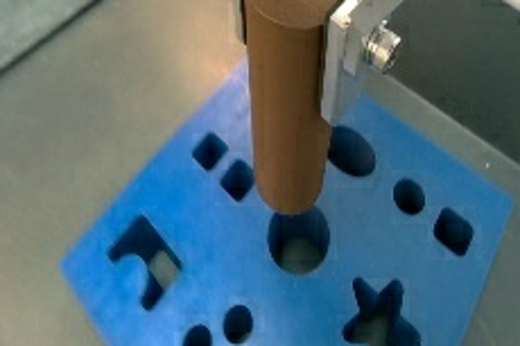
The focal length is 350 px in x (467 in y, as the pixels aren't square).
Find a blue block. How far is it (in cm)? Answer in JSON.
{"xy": [211, 304], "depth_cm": 22.6}
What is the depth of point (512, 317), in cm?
25.9
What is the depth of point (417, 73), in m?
0.351
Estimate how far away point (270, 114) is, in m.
0.141
